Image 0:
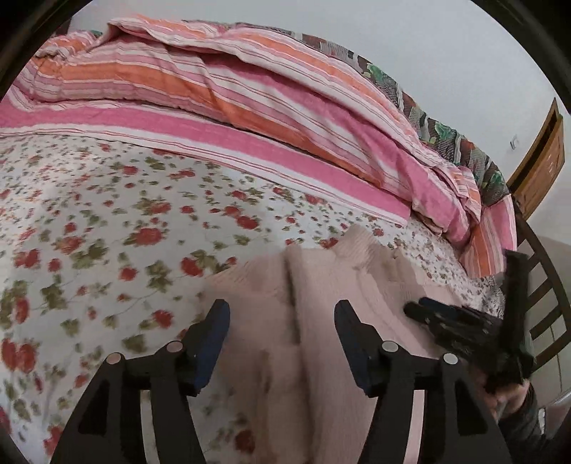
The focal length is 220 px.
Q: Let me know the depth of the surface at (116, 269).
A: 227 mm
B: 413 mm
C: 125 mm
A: C
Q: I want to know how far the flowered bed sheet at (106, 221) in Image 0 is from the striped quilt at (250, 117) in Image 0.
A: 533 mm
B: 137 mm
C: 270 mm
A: C
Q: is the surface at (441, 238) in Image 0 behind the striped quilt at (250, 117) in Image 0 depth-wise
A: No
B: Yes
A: B
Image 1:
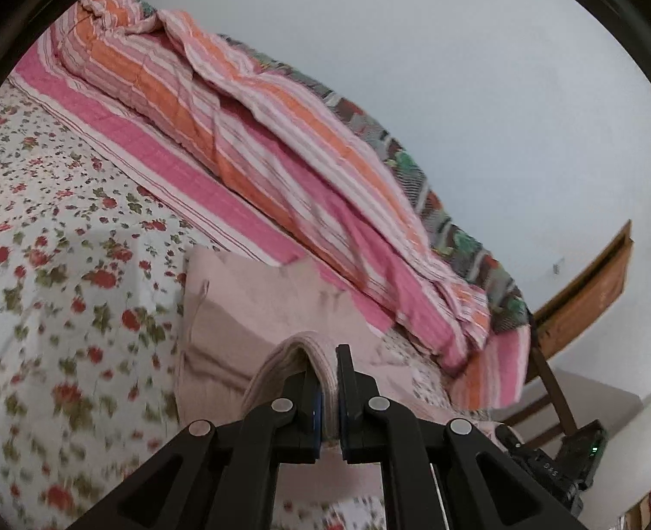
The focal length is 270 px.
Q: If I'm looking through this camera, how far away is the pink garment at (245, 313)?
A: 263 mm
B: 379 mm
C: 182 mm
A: A
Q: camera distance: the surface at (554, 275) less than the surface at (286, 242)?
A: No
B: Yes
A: A
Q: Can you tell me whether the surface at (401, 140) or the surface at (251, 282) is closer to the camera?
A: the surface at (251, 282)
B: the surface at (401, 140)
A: A
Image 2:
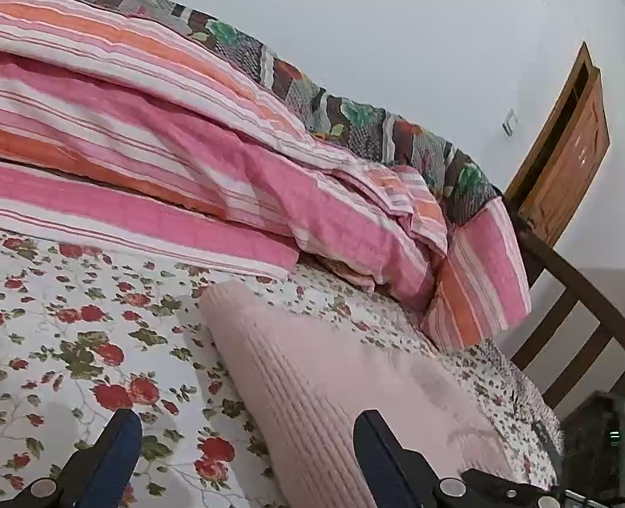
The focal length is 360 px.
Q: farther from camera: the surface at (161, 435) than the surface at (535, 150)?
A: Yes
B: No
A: B
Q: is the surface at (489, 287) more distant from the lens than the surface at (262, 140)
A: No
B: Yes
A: B
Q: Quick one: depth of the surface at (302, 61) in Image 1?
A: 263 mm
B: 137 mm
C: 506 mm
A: C
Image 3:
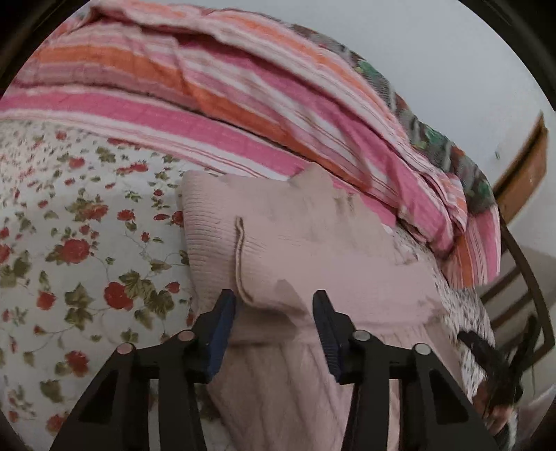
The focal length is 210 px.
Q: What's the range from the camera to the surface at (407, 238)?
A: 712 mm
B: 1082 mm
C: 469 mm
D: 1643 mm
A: C
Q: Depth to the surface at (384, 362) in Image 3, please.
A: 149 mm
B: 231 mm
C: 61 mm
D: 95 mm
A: C
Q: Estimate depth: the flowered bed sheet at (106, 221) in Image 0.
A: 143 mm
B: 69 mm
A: A
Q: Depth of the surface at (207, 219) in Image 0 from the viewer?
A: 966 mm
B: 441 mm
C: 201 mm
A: C
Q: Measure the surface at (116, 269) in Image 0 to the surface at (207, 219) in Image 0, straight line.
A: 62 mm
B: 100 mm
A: B
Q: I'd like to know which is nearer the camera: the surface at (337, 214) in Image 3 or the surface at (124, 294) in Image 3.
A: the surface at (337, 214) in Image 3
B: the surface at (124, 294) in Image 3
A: B
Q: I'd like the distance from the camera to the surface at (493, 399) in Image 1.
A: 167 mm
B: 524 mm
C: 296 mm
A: B
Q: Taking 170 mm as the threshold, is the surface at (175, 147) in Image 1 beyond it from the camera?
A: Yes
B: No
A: A
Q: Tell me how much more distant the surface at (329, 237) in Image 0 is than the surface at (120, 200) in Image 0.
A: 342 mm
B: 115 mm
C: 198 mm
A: B
